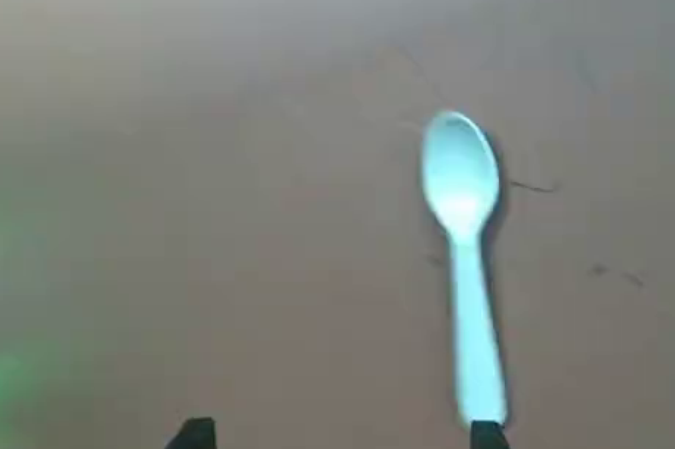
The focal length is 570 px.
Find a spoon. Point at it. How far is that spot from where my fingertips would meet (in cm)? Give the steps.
Where the fingertips would meet: pixel (346, 436), depth ~ 15.6 cm
Spoon: pixel (465, 264), depth ~ 27.1 cm
Ahead = object depth - fingertip depth = 27.1 - 15.6 = 11.5 cm
Right of the fingertips ~ 5.0 cm
Down from the fingertips ~ -4.2 cm
Straight-line distance = sqrt(ahead**2 + right**2 + down**2) = sqrt(11.5**2 + 5.0**2 + (-4.2)**2) = 13.2 cm
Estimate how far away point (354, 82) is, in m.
0.274
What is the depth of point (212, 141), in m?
0.315
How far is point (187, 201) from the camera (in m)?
0.332
